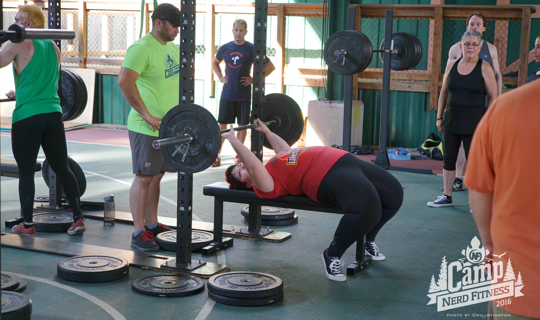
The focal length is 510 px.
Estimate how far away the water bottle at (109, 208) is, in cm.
369.7
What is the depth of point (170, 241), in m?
3.207
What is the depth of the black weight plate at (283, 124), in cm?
352.5
